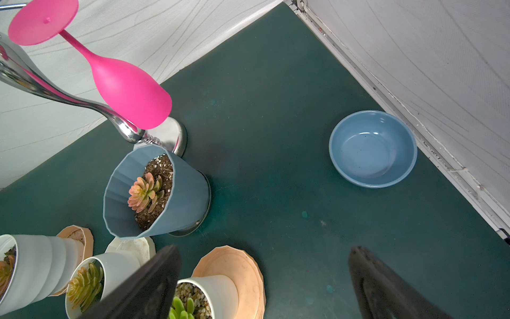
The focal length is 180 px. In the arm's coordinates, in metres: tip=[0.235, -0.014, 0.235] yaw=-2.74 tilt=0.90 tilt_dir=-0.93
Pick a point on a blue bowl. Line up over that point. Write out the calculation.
Blue bowl: pixel (372, 143)
Going straight down, the gripper lands at: (300, 246)
Error right in the picture ≈ 0.136 m
Error up in the picture ≈ 0.154 m
Picture right, in the arm's axes = (cos(yaw), sin(yaw)) = (cos(-2.74), sin(-2.74)) = (-0.920, -0.391)
Picture up, in the arm's axes = (-sin(yaw), cos(yaw)) = (0.391, -0.920)
Move = error right * picture right + error up * picture up = 0.136 * (-0.920, -0.391) + 0.154 * (0.391, -0.920) = (-0.065, -0.195) m
Goal = tip + move = (0.235, -0.014) + (-0.065, -0.195) = (0.170, -0.209) m
Distance to move = sqrt((-0.065)^2 + (-0.195)^2) = 0.206 m
Lined up before the move (within 0.02 m)? 0.206 >= 0.02, so no
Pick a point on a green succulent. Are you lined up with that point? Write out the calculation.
Green succulent: pixel (85, 287)
Going straight down, the gripper lands at: (300, 246)
Error right in the picture ≈ -0.356 m
Error up in the picture ≈ -0.063 m
Picture right, in the arm's axes = (cos(yaw), sin(yaw)) = (cos(-2.74), sin(-2.74)) = (-0.920, -0.391)
Picture up, in the arm's axes = (-sin(yaw), cos(yaw)) = (0.391, -0.920)
Move = error right * picture right + error up * picture up = -0.356 * (-0.920, -0.391) + (-0.063) * (0.391, -0.920) = (0.303, 0.197) m
Goal = tip + move = (0.235, -0.014) + (0.303, 0.197) = (0.538, 0.183) m
Distance to move = sqrt(0.303^2 + 0.197^2) = 0.361 m
Lined up (within 0.02 m)? 0.361 >= 0.02, so no
